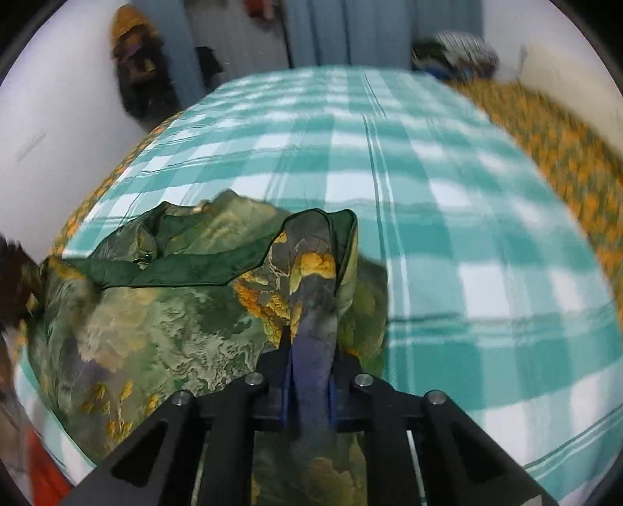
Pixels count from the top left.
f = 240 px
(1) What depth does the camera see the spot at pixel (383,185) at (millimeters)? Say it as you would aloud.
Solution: Three hundred fifty-two millimetres.
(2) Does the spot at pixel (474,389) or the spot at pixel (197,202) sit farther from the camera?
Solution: The spot at pixel (197,202).
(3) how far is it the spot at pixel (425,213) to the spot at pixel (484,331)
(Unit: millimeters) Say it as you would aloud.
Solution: One hundred eighty-four millimetres.
